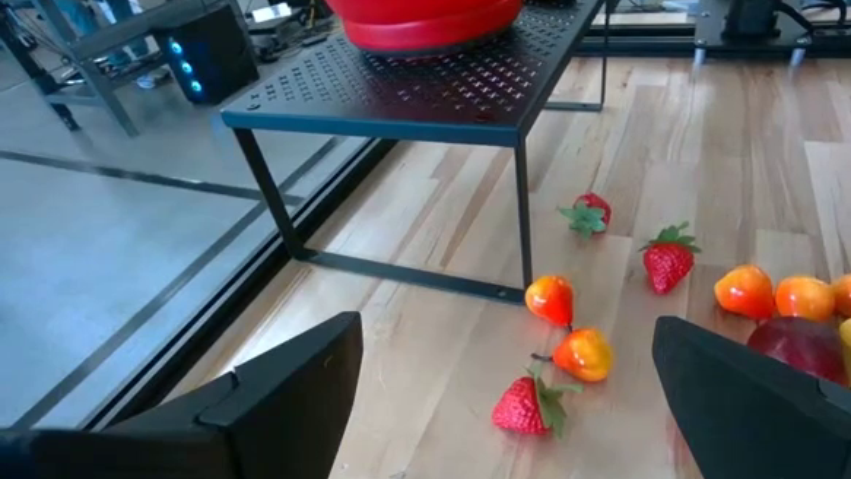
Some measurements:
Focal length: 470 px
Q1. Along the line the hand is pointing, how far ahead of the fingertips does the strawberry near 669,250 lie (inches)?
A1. 8.3 inches

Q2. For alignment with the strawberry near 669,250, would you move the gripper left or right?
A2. Right

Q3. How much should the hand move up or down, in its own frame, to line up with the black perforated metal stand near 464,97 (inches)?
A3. Up: 2.0 inches

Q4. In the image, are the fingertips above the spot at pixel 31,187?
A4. No

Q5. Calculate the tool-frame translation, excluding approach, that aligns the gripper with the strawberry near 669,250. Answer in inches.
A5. Right: 4.9 inches, down: 1.9 inches

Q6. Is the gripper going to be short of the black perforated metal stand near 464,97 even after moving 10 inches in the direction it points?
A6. No

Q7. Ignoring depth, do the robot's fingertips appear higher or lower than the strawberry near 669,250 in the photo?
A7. Lower

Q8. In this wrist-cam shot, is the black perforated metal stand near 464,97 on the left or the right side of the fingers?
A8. Left

